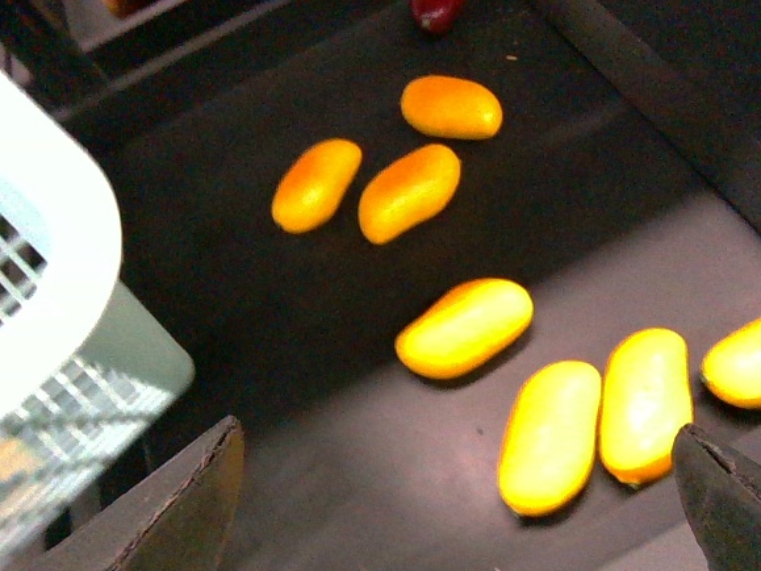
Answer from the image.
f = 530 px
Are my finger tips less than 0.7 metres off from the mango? yes
